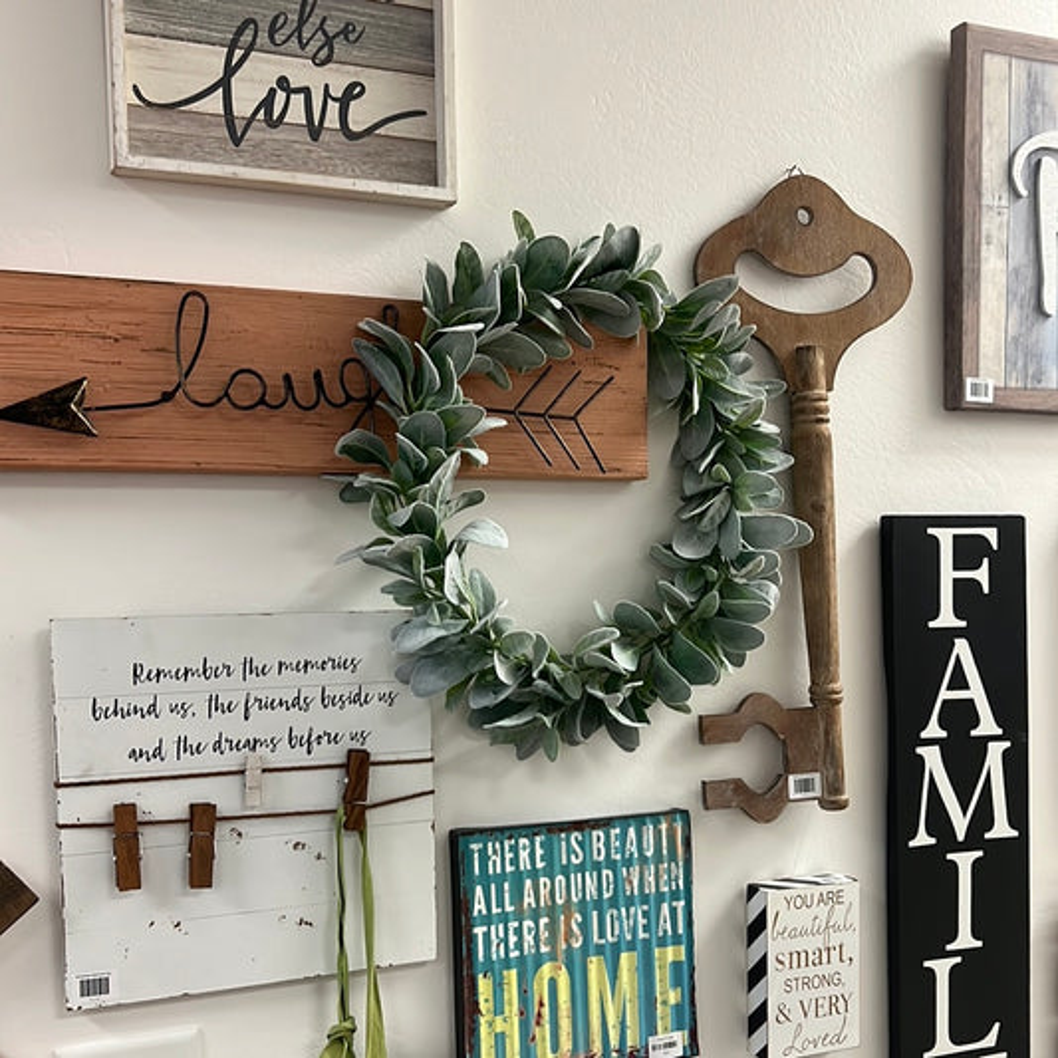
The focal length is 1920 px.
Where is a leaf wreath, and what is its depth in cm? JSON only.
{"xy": [451, 431], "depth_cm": 148.9}
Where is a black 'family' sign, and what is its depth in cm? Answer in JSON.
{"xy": [957, 787], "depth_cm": 175.5}
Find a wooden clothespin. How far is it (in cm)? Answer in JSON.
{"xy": [126, 848], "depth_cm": 144.4}
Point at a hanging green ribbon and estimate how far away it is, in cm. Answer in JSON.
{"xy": [374, 997], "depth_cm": 150.4}
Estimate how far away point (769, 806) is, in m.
1.68
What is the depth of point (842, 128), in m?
1.73
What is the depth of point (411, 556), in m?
1.47
